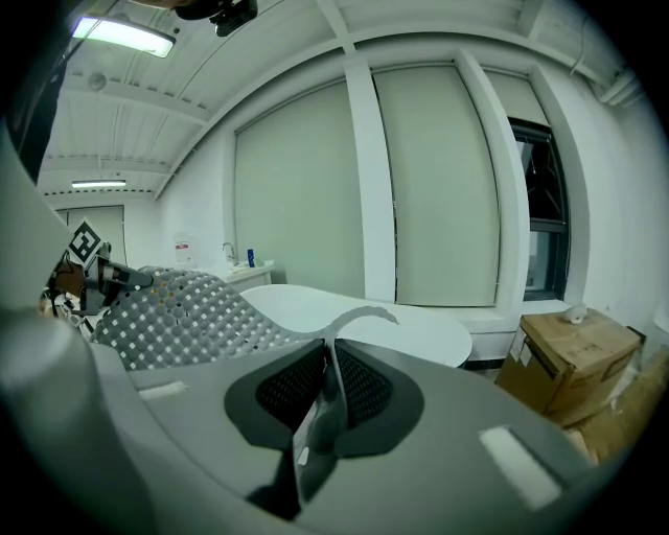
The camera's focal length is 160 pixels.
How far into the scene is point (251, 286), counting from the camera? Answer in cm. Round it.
Close to 114 centimetres.

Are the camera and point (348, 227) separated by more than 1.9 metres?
No.

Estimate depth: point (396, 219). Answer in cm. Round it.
The depth is 103 centimetres.

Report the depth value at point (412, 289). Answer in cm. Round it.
Close to 106 centimetres.

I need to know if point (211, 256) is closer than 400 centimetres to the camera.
Yes.

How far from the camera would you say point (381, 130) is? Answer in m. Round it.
About 0.84 metres.

